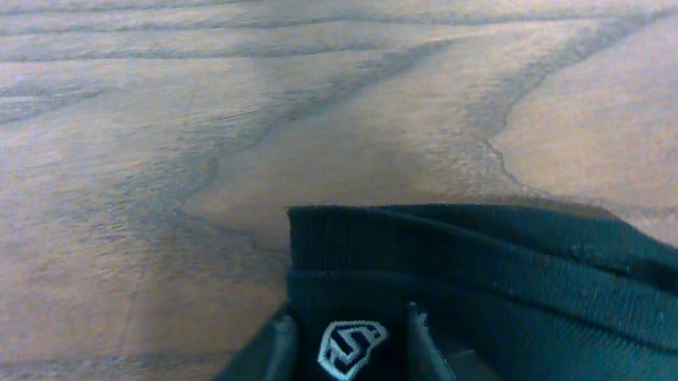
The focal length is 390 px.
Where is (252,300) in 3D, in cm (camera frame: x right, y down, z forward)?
(-2.3, 2.9, 10.2)

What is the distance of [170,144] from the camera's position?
0.368ft

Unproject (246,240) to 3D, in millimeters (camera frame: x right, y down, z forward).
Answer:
(-25, 13, 106)

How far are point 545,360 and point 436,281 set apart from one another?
0.034 meters

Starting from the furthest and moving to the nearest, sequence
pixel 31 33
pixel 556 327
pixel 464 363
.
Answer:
1. pixel 31 33
2. pixel 556 327
3. pixel 464 363

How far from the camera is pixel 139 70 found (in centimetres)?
11.8

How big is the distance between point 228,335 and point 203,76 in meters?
0.076

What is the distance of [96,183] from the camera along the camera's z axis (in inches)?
4.26

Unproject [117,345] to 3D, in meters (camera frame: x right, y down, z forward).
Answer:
(-0.055, 0.039, 0.098)

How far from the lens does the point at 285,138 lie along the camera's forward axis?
0.114 metres

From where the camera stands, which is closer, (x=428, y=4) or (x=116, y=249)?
(x=116, y=249)

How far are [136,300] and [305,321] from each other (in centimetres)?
4.5

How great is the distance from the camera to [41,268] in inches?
4.01

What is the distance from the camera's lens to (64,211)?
0.106 metres

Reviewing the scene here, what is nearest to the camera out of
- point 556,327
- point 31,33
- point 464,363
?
point 464,363

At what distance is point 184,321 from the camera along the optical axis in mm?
100

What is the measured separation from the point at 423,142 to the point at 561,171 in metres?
0.044

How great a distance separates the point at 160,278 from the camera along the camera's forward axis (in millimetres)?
103

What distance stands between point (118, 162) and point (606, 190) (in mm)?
146

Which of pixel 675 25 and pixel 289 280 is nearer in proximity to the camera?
pixel 289 280

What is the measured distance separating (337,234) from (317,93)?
4.6cm

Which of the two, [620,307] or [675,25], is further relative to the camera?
[675,25]

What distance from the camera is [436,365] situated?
6.6cm
